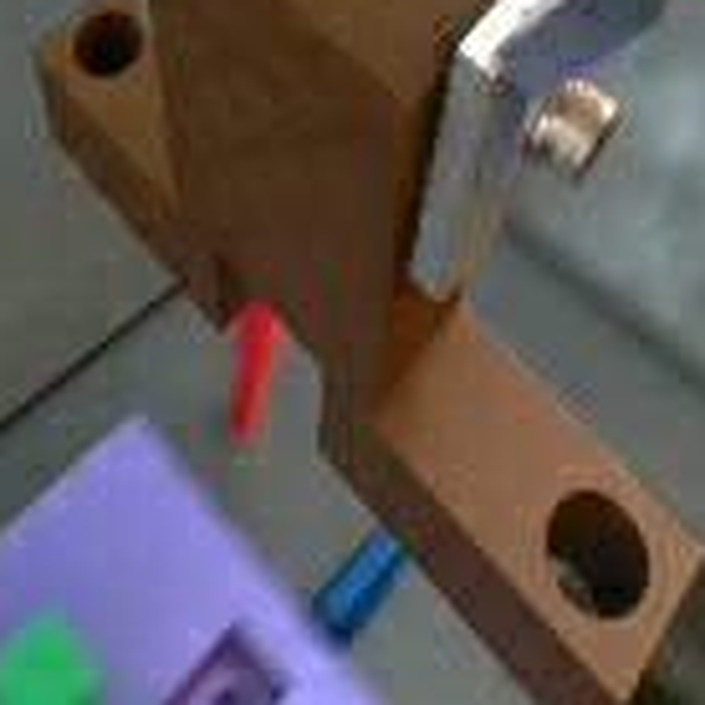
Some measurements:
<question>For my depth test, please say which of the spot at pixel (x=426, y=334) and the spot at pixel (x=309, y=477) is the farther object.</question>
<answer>spot at pixel (x=309, y=477)</answer>
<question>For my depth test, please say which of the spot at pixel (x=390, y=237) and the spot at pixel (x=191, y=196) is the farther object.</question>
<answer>spot at pixel (x=191, y=196)</answer>
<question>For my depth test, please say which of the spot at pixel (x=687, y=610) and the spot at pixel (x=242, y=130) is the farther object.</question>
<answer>spot at pixel (x=687, y=610)</answer>
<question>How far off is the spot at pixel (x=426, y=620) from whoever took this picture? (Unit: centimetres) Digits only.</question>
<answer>45.5</answer>
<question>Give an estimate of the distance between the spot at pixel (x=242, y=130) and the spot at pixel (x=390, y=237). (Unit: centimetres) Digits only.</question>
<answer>3.6</answer>
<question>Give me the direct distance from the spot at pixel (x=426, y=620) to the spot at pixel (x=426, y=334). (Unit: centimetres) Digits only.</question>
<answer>30.0</answer>
